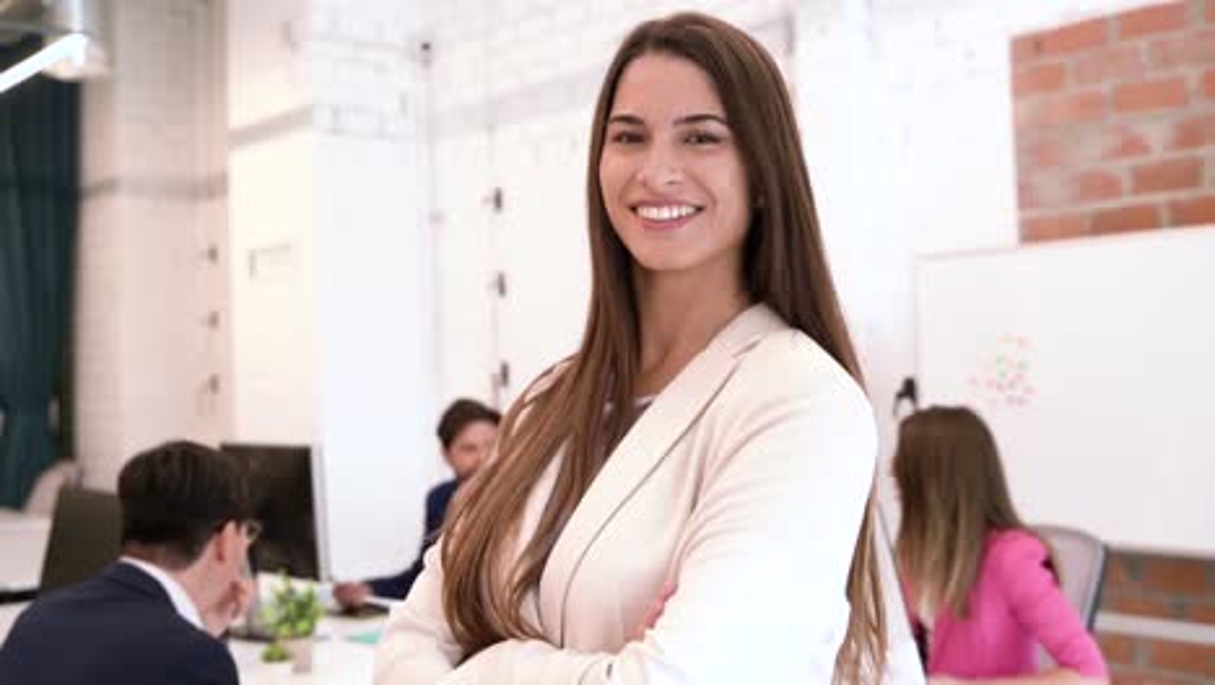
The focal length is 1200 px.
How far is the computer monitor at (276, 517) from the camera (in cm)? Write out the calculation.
Edge pixels: (266, 444), (275, 571)
Real size ~ 30.1 cm
Apparent size = sqrt((275 - 266)**2 + (571 - 444)**2) = 127 px
Depth = focal length * real size / apparent size = 1200 * 30.1 / 127 = 284.4 cm
